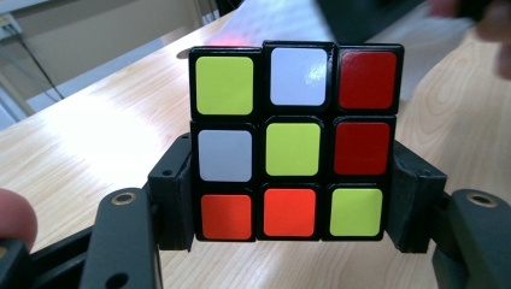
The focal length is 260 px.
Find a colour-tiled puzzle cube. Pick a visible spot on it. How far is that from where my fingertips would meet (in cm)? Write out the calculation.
Where the fingertips would meet: pixel (278, 149), depth ~ 11.2 cm
Colour-tiled puzzle cube: pixel (293, 146), depth ~ 8.0 cm
Ahead = object depth - fingertip depth = 8.0 - 11.2 = -3.2 cm
Right of the fingertips ~ 0.2 cm
Down from the fingertips ~ -0.1 cm
Distance = sqrt(ahead**2 + right**2 + down**2) = sqrt((-3.2)**2 + 0.2**2 + (-0.1)**2) = 3.2 cm
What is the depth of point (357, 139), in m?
0.079
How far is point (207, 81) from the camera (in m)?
0.077
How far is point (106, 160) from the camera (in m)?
0.275
